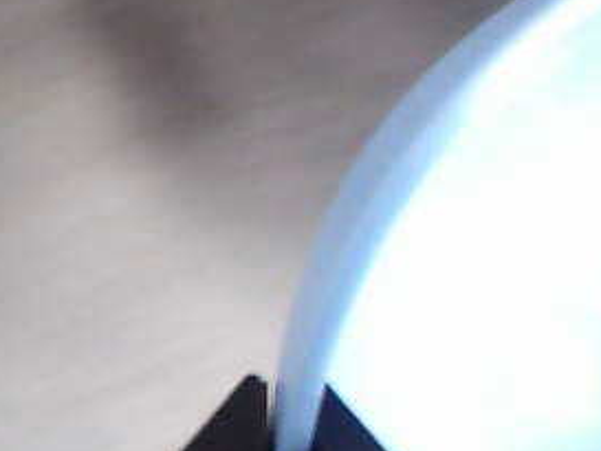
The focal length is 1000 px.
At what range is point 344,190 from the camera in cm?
13.2

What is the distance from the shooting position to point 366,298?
153mm

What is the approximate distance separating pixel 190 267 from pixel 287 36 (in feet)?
0.190

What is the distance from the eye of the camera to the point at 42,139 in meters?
0.217

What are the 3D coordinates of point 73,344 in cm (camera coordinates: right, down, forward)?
(-5.1, 2.7, 22.6)

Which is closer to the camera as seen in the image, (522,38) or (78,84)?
(522,38)

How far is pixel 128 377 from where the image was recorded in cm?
23.0

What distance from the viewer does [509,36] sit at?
0.345 ft

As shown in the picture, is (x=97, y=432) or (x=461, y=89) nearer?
(x=461, y=89)

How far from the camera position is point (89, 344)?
22.6 centimetres

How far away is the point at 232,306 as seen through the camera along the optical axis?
0.768 ft

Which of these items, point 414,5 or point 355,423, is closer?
point 355,423

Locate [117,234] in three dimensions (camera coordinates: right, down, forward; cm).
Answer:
(-4.1, 0.2, 22.4)

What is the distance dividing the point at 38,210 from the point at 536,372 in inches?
4.39

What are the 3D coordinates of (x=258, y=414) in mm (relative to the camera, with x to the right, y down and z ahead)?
(-5, 21, 110)

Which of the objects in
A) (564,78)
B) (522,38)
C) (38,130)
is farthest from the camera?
(38,130)

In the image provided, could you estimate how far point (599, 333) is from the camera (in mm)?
174

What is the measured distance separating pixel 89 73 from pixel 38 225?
35 mm

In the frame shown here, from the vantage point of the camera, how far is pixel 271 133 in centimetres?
23.0

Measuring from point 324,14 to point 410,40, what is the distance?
0.073ft

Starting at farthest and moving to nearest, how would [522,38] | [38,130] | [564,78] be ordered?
[38,130], [564,78], [522,38]

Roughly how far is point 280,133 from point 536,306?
0.272 feet

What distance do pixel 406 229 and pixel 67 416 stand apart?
0.356 ft
